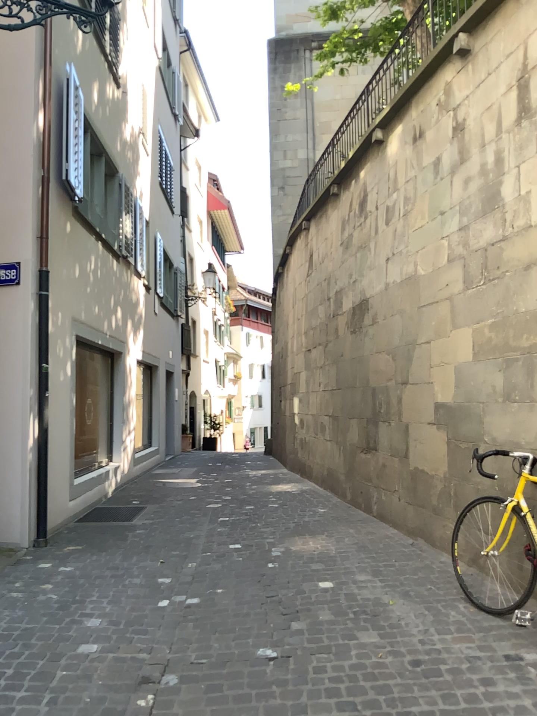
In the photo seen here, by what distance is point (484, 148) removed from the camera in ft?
14.3

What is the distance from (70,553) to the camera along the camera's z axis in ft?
16.0

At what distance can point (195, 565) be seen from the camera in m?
4.61

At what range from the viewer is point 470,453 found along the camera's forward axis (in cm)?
438

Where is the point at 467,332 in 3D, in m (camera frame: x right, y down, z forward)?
(1.47, -0.17, 4.43)

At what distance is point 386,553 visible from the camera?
468cm

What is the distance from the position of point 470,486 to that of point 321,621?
1.59m

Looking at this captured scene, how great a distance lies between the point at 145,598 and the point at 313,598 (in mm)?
1092

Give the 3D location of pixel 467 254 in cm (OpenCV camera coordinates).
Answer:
(149, -77, 450)

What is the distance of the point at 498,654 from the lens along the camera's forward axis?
293 cm

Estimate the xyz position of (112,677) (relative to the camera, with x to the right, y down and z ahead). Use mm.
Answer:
(-758, 1542, 2863)

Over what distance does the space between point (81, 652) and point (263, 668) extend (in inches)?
38.5

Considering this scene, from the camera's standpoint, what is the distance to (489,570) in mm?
3717

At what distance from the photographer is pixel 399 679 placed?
8.97ft

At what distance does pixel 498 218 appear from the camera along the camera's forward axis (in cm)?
410
